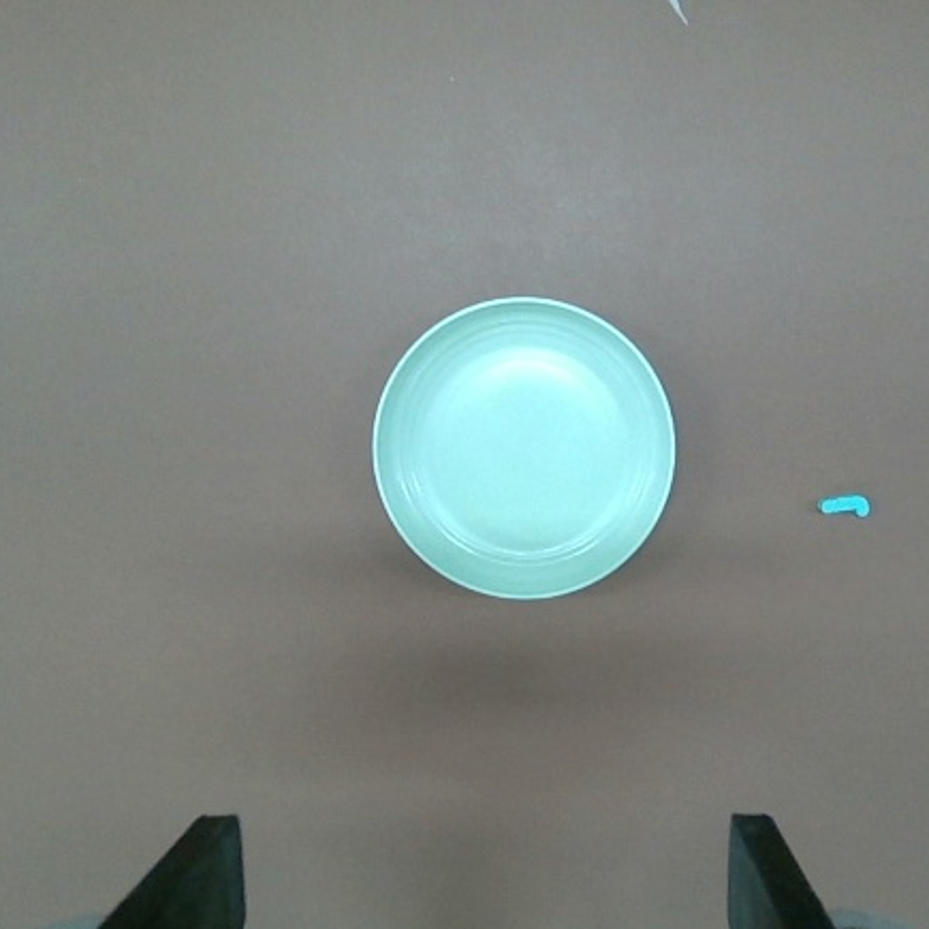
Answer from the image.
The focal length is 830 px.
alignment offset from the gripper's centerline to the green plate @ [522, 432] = left: 0.3 cm and up: 8.7 cm
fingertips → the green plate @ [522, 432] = 41.1 cm
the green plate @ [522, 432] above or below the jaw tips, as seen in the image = above
